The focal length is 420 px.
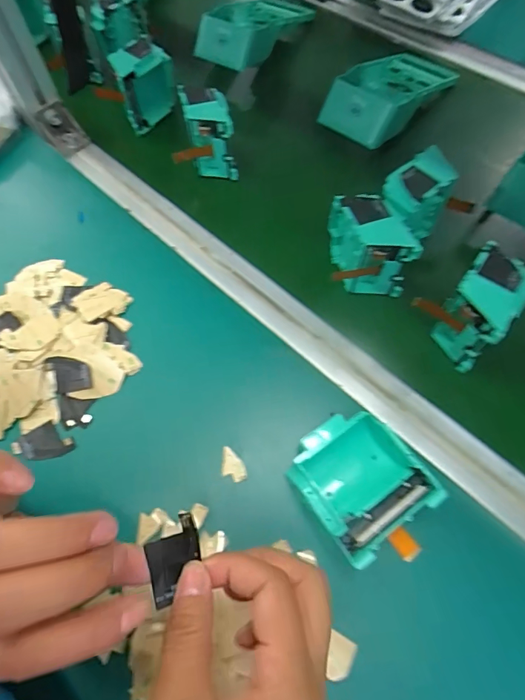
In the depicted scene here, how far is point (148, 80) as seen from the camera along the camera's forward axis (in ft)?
1.444

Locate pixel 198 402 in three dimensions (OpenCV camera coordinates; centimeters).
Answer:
(-7.1, 5.6, 47.3)

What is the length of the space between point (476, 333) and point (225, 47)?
0.449 meters

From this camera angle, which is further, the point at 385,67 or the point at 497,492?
the point at 385,67

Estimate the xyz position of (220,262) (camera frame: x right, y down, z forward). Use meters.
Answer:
(-0.041, -0.086, 0.401)

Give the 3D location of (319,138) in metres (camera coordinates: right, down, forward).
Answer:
(0.069, -0.261, 0.501)

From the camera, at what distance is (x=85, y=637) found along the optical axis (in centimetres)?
16.6

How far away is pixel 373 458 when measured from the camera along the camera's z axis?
0.315m

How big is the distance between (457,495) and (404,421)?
2.36 inches

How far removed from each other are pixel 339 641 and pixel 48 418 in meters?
0.257

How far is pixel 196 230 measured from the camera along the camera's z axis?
0.414 m

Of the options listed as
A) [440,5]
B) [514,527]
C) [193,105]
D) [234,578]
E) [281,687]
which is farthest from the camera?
[440,5]

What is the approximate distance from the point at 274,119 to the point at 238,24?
13.2 centimetres

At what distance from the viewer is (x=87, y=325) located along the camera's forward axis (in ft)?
1.194

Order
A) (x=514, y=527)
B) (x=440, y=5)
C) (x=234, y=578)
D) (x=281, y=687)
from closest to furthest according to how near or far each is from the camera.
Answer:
(x=281, y=687)
(x=234, y=578)
(x=514, y=527)
(x=440, y=5)

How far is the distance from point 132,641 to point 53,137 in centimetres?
48.7

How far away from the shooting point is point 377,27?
550mm

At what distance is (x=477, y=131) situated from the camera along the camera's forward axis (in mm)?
583

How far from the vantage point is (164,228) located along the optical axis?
418mm

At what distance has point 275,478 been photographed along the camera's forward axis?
0.460 metres

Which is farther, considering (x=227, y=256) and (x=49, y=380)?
(x=227, y=256)

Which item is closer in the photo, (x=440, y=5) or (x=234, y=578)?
(x=234, y=578)

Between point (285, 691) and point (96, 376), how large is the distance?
250 mm
